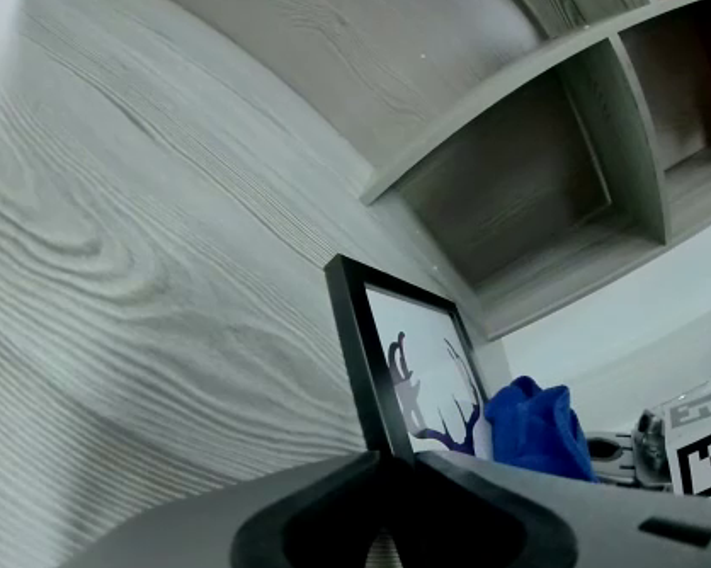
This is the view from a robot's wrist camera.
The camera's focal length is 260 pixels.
In the comparison between the spot at pixel (436, 420) and the spot at pixel (329, 157), the closer to the camera is the spot at pixel (436, 420).
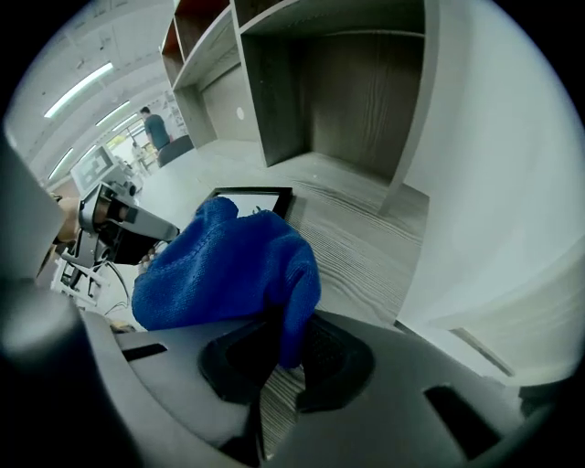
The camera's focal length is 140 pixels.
In the comparison between the spot at pixel (419, 273) and the spot at pixel (296, 155), the closer to the camera is the spot at pixel (419, 273).
